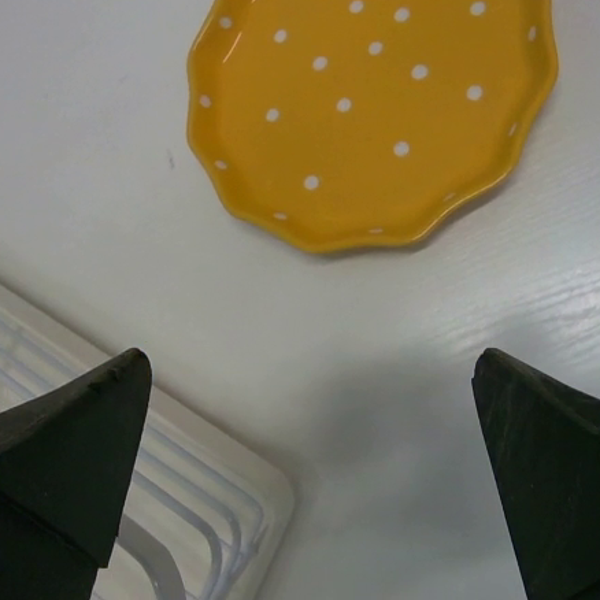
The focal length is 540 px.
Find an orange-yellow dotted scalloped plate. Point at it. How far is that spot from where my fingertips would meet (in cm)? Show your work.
Where the fingertips would meet: pixel (305, 367), depth: about 14.9 cm
Orange-yellow dotted scalloped plate: pixel (373, 91), depth: about 25.3 cm
Ahead = object depth - fingertip depth = 25.3 - 14.9 = 10.4 cm
Right of the fingertips: about 3.1 cm
Down from the fingertips: about -11.4 cm
Total distance = sqrt(ahead^2 + right^2 + down^2) = sqrt(10.4^2 + 3.1^2 + (-11.4)^2) = 15.7 cm
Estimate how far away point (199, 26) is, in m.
0.305
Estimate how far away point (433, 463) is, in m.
0.228
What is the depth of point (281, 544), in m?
0.246
